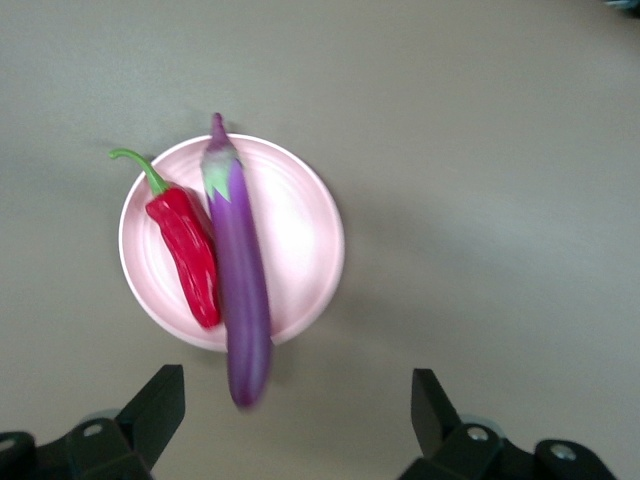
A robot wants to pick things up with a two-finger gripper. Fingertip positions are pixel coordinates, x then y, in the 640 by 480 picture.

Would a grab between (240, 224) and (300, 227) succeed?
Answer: No

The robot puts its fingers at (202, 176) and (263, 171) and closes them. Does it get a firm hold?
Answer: No

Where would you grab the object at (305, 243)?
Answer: [[206, 224], [266, 219]]

